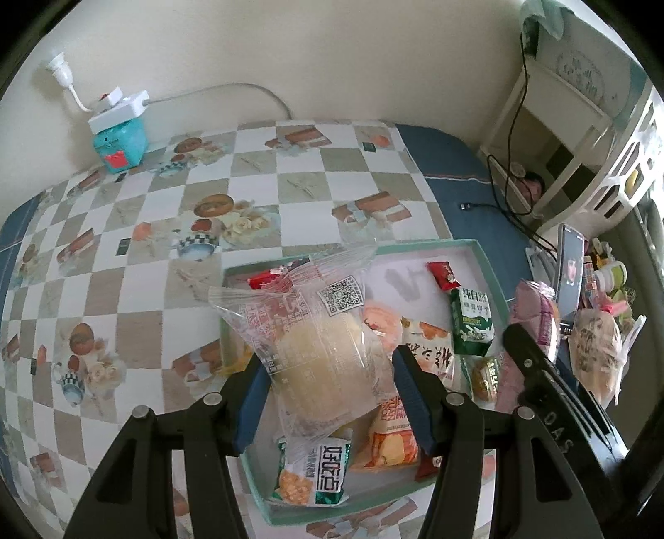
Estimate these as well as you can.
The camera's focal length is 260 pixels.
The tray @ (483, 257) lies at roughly 27.1 cm from the camera.
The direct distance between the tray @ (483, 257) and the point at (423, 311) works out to 10.9 cm.
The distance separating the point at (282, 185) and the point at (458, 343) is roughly 28.4 cm.
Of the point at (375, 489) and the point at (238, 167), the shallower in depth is the point at (375, 489).
